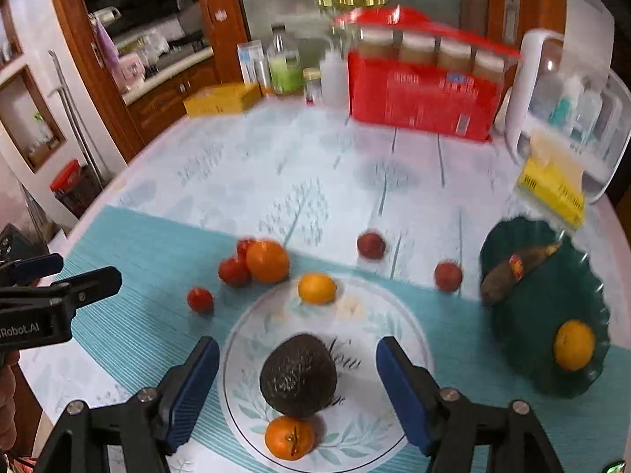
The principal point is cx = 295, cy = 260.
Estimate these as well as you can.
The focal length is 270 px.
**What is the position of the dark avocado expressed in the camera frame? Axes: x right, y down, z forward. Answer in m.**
0.001, 0.078, 0.184

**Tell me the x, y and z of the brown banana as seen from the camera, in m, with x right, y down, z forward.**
0.221, 0.002, 0.211

